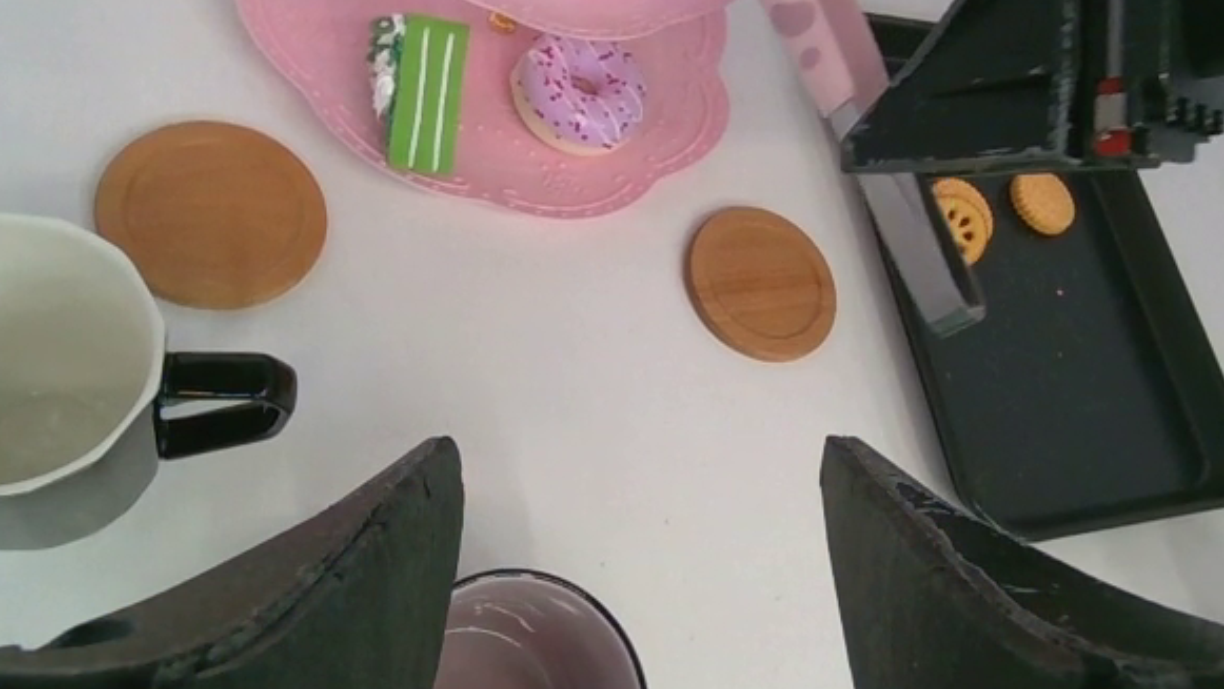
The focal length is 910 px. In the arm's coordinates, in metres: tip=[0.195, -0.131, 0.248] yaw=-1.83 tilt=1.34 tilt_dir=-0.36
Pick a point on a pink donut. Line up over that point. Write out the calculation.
Pink donut: pixel (576, 81)
Going straight down, the gripper lands at: (407, 639)
Offset right in the picture ≈ 0.051 m
Offset up in the picture ≈ 0.271 m
Picture right, in the arm's axes = (cos(yaw), sin(yaw)) = (cos(-1.83), sin(-1.83)) = (-0.256, -0.967)
Picture up, in the arm's axes = (-sin(yaw), cos(yaw)) = (0.967, -0.256)
Move = offset right × picture right + offset up × picture up = 0.051 × (-0.256, -0.967) + 0.271 × (0.967, -0.256) = (0.249, -0.119) m
New position = tip + move = (0.195, -0.131) + (0.249, -0.119) = (0.444, -0.250) m
Length of the move = √(0.249² + (-0.119)²) = 0.276 m
Lined up to begin with (within 0.02 m)? 0.276 ≥ 0.02, so no
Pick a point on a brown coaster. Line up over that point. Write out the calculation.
Brown coaster: pixel (209, 199)
Going straight down, the gripper lands at: (407, 639)
Offset right in the picture ≈ -0.102 m
Offset up in the picture ≈ 0.176 m
Picture right, in the arm's axes = (cos(yaw), sin(yaw)) = (cos(-1.83), sin(-1.83)) = (-0.256, -0.967)
Picture up, in the arm's axes = (-sin(yaw), cos(yaw)) = (0.967, -0.256)
Move = offset right × picture right + offset up × picture up = -0.102 × (-0.256, -0.967) + 0.176 × (0.967, -0.256) = (0.196, 0.054) m
New position = tip + move = (0.195, -0.131) + (0.196, 0.054) = (0.391, -0.077) m
Length of the move = √(0.196² + 0.054²) = 0.203 m
Lined up to begin with (within 0.02 m)? 0.203 ≥ 0.02, so no
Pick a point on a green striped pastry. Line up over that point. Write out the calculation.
Green striped pastry: pixel (420, 45)
Going straight down, the gripper lands at: (407, 639)
Offset right in the picture ≈ -0.028 m
Offset up in the picture ≈ 0.250 m
Picture right, in the arm's axes = (cos(yaw), sin(yaw)) = (cos(-1.83), sin(-1.83)) = (-0.256, -0.967)
Picture up, in the arm's axes = (-sin(yaw), cos(yaw)) = (0.967, -0.256)
Move = offset right × picture right + offset up × picture up = -0.028 × (-0.256, -0.967) + 0.250 × (0.967, -0.256) = (0.249, -0.037) m
New position = tip + move = (0.195, -0.131) + (0.249, -0.037) = (0.444, -0.168) m
Length of the move = √(0.249² + (-0.037)²) = 0.252 m
Lined up to begin with (within 0.02 m)? 0.252 ≥ 0.02, so no
